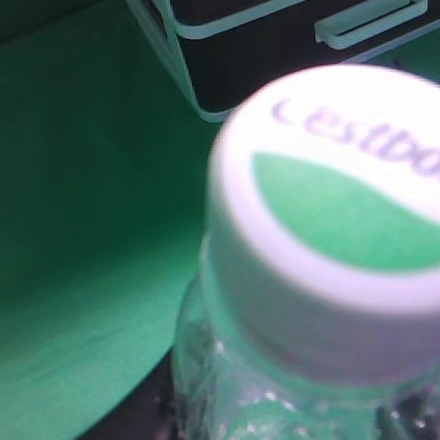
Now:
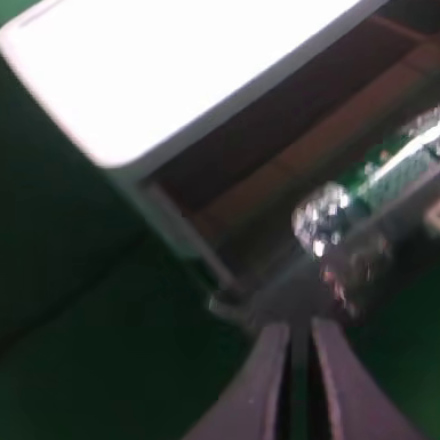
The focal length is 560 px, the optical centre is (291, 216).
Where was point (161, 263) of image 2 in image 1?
[110, 42]
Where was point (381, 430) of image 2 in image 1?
on the gripper
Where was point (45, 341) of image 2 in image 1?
out of view
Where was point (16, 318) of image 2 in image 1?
out of view
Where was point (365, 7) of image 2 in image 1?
out of view
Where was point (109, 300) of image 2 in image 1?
[44, 63]
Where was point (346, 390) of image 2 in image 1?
on the gripper
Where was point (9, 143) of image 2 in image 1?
out of view
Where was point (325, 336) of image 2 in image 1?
on the gripper
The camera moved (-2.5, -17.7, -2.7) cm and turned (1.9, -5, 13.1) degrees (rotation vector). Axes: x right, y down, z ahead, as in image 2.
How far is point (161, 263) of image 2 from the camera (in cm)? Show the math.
Same point in image 1: (110, 42)
Lens distortion: small
Without the rotation = (110, 42) rotated by (-1.9, 5, -13.1) degrees = (132, 105)
Shift in y = 105 - 263 = -158 px
Pixels from centre = 105 - 216 = -111 px
Depth = (focal length * move down - pixels from centre * move ahead) / shift = (560 * (-17.7) - (-111) * (-2.7)) / (-158) = (-9912 - 299.7) / (-158) = -10211.7 / (-158) = 64.6 cm
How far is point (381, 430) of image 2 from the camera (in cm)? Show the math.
Same point in image 1: it moves with the camera, so can't triangulate
Estimated depth ~ 7.8 cm
